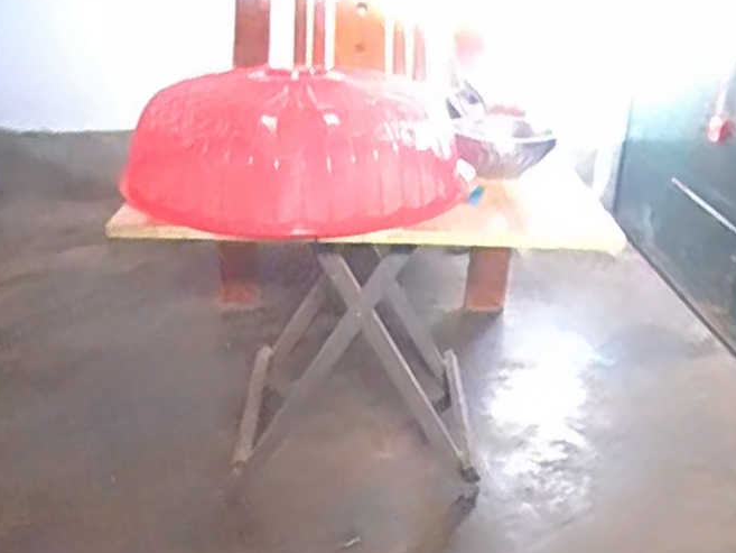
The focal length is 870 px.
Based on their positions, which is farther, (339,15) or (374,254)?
(339,15)

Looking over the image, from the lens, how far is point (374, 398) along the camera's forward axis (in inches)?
56.87

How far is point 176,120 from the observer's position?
3.809 ft

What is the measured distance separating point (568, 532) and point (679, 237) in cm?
98.8

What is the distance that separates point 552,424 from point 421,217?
0.642m

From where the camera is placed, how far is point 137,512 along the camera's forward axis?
1334 millimetres

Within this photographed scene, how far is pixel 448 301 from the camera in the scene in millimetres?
1933

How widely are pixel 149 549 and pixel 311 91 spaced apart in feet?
2.336

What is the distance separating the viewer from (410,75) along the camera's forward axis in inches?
82.66

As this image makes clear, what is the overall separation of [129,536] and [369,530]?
364mm

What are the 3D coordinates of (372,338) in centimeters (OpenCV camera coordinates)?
(0.7, 9.6, 136.4)

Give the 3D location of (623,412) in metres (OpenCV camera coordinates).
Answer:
(0.487, 0.259, 1.693)

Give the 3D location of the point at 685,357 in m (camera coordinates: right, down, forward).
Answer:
(0.673, 0.172, 1.893)

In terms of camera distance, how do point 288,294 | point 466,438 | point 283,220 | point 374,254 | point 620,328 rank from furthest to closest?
point 620,328 → point 288,294 → point 466,438 → point 374,254 → point 283,220

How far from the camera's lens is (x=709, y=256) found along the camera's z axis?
1.996m

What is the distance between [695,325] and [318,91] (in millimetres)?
1234

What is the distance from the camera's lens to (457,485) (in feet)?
4.696

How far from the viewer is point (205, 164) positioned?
1.111 meters

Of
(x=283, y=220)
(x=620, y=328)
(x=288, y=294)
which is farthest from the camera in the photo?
(x=620, y=328)

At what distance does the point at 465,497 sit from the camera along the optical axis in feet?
4.653

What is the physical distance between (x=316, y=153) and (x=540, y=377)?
0.802 meters

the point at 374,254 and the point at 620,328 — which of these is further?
the point at 620,328

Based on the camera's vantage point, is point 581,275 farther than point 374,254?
Yes
